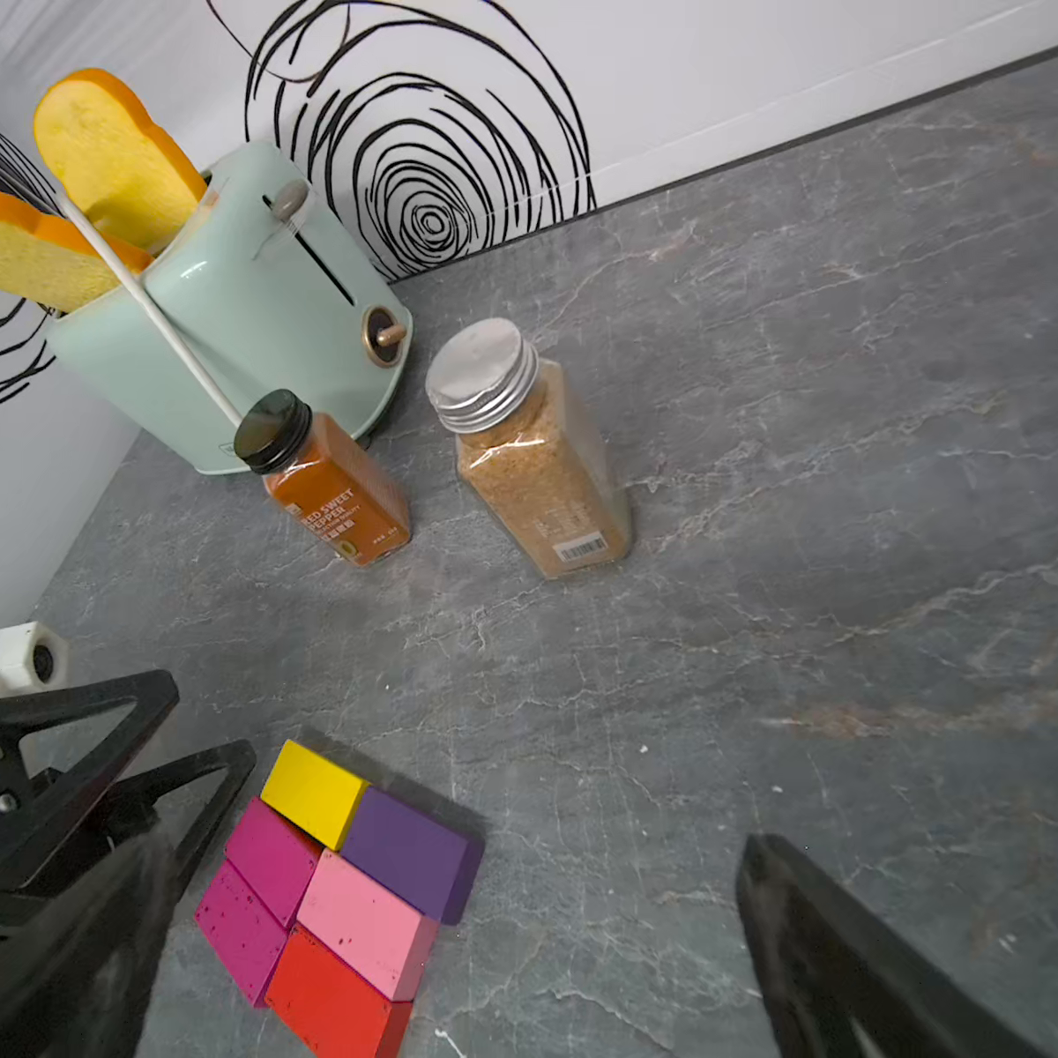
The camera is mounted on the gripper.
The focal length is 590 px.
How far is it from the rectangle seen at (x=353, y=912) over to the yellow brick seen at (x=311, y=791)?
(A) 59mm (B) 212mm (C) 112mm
A
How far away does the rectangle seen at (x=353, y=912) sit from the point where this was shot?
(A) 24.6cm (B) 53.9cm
A
